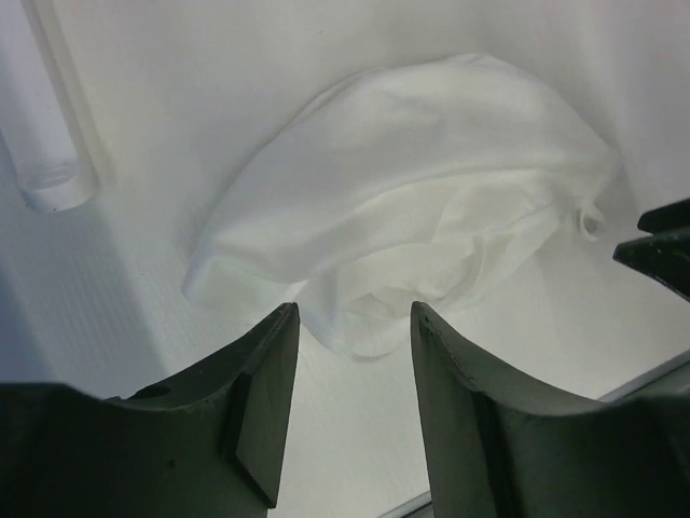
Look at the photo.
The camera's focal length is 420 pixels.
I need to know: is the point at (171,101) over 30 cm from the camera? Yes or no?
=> no
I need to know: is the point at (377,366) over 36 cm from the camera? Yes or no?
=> no
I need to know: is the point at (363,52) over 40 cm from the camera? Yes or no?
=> no
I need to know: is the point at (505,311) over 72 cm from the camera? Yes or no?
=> no
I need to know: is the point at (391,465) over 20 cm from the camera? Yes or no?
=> yes
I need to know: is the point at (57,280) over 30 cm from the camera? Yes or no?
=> no
